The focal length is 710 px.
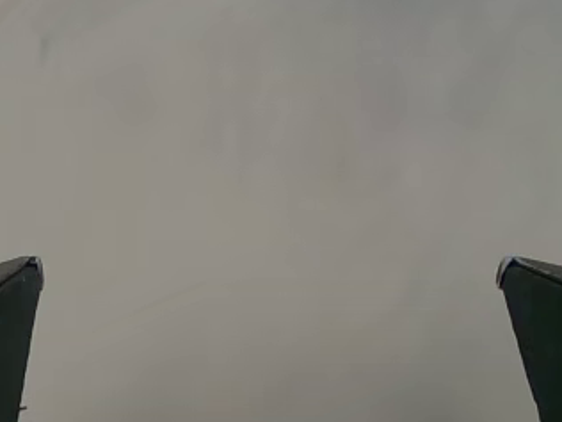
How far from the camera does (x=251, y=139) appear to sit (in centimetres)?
23.4

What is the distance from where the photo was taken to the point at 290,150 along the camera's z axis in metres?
0.226

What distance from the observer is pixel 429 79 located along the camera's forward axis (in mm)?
231

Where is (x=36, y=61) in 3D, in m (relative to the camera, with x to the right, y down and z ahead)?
(-0.106, -0.065, 0.299)

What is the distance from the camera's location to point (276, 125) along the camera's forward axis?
236 mm

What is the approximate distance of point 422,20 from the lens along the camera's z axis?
0.250m

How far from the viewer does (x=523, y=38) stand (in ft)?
0.761

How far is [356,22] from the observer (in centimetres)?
25.9

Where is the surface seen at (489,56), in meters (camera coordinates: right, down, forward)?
(0.065, -0.049, 0.231)

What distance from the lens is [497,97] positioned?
0.718 feet

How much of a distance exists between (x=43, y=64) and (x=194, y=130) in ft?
0.313

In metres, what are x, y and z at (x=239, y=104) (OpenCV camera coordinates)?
(-0.015, -0.037, 0.247)

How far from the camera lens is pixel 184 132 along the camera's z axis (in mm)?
244
